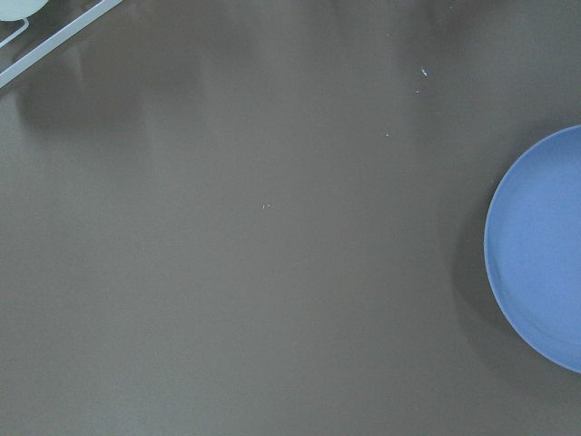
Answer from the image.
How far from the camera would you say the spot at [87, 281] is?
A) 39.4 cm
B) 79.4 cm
A
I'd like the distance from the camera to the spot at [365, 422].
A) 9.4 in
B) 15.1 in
B
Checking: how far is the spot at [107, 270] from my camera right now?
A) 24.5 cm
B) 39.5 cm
B
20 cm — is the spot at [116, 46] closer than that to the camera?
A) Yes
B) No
B
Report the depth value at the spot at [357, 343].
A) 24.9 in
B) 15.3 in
B
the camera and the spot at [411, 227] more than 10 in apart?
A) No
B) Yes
B
